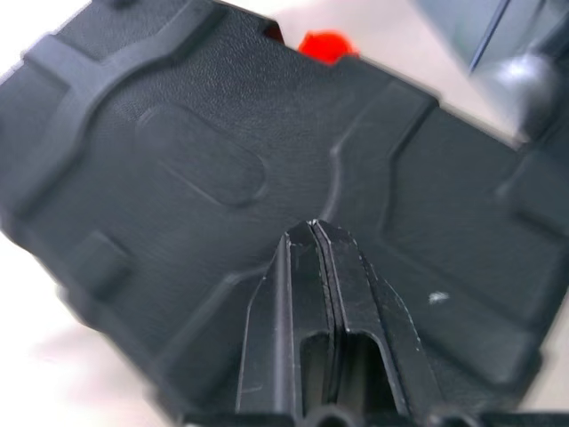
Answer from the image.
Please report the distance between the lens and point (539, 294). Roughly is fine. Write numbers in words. Ninety-eight millimetres
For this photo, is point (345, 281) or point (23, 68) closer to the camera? Point (345, 281)
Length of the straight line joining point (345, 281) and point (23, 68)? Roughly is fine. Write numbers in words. One hundred eighty-one millimetres
